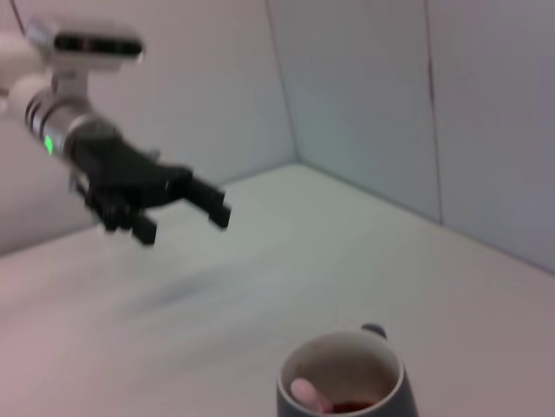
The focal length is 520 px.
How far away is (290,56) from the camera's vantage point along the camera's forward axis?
0.890 metres

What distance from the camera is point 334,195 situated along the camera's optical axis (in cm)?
81.5

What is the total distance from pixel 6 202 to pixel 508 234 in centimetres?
71.9

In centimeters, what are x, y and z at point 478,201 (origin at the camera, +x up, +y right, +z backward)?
(0.9, 21.8, -59.1)

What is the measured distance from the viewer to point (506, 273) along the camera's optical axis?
1.796 ft

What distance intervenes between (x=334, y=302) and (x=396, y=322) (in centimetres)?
7.4

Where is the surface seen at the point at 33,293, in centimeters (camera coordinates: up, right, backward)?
(-10.8, -32.5, -69.0)

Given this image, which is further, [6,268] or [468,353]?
[6,268]

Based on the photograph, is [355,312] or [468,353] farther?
[355,312]

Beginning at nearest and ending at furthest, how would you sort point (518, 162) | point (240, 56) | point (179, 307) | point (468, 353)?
point (468, 353) → point (518, 162) → point (179, 307) → point (240, 56)

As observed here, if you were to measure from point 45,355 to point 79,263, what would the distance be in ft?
0.700

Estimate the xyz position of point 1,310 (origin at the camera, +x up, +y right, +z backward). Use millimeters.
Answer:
(-126, -352, -663)

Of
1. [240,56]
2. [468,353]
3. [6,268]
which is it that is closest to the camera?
[468,353]

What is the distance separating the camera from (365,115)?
29.02 inches

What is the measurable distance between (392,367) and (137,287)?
40.9 centimetres

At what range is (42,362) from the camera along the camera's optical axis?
54.4 centimetres

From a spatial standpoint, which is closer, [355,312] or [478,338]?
[478,338]

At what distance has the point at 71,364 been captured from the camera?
533 millimetres

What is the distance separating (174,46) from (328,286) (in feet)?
1.654

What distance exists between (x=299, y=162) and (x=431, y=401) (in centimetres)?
64.4

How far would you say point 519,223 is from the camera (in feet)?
1.791

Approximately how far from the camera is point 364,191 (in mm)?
811

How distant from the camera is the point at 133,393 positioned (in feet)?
1.560
